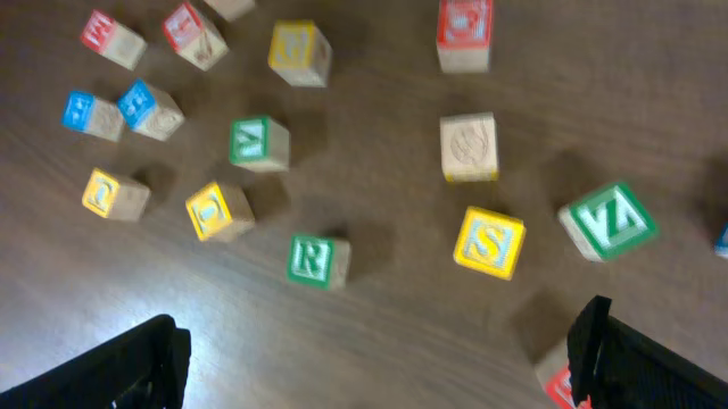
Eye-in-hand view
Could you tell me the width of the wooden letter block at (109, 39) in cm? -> 3.0 cm
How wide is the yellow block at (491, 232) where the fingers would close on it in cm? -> 3.2 cm
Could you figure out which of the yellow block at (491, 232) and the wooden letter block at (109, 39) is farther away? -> The wooden letter block
